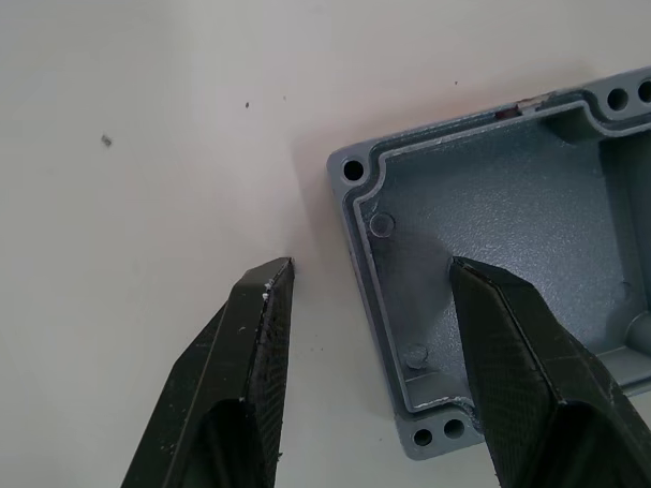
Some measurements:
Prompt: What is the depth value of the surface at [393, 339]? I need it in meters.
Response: Approx. 0.096 m

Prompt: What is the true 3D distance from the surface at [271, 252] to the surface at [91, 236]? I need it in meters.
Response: Approx. 0.045 m

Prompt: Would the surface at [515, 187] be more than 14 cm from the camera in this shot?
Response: Nope

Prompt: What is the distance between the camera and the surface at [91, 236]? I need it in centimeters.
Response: Approx. 10.5 cm

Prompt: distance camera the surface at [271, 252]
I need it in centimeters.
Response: Approx. 10.5 cm

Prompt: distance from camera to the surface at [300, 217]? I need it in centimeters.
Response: Approx. 10.4 cm

